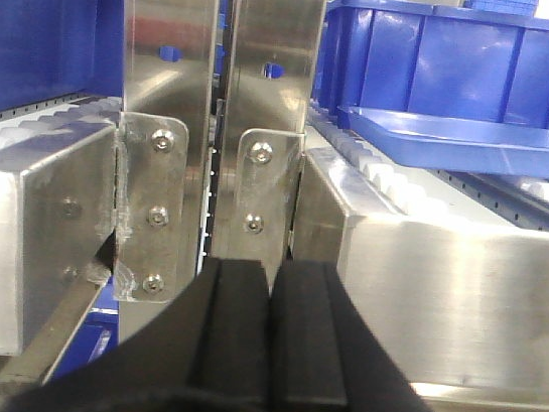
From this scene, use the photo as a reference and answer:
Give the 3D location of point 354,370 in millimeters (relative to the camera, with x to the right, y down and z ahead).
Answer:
(12, 25, 76)

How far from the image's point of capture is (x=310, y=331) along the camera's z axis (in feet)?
0.276

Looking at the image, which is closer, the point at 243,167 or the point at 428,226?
the point at 428,226

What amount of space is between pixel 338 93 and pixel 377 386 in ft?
2.173

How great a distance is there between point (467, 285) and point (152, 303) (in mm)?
199

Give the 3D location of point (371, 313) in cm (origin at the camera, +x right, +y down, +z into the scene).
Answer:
(3.7, 4.1, 19.4)

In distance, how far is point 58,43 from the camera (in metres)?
0.488

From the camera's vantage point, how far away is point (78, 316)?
0.991 ft

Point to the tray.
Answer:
(474, 140)

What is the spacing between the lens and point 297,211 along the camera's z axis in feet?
0.985

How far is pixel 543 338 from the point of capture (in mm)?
197

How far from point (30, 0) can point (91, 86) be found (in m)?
0.152

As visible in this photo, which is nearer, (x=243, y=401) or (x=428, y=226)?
(x=243, y=401)

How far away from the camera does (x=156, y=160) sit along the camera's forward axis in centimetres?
28.6

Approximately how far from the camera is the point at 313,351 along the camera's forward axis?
7.9cm

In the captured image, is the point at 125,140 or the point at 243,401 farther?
the point at 125,140

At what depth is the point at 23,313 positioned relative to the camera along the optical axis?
18.5 cm

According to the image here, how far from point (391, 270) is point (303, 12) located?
0.161 meters
